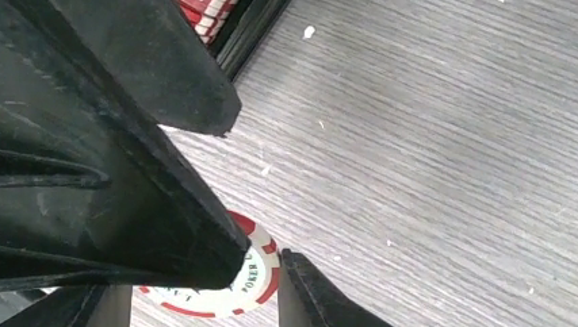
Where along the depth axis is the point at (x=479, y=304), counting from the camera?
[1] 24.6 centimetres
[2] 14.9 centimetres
1

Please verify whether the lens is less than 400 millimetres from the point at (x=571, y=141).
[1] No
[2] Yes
2

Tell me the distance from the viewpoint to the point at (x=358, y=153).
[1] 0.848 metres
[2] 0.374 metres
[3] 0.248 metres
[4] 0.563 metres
3

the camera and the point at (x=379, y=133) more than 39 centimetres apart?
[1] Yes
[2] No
2

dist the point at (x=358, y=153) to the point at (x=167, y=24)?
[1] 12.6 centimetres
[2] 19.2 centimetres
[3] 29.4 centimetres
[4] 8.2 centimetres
1

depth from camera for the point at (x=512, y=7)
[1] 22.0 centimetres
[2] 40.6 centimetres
1

